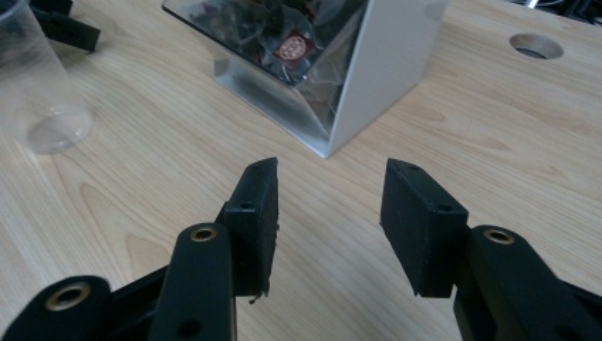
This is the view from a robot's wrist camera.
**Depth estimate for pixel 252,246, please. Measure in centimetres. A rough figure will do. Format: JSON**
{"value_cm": 7}

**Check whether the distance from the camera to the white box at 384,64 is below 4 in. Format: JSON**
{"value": false}

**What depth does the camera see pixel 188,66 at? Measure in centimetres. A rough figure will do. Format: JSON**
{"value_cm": 29}

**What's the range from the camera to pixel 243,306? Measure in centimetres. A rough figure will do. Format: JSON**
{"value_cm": 16}

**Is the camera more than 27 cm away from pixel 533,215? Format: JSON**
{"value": false}

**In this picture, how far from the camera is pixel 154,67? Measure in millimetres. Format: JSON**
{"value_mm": 293}

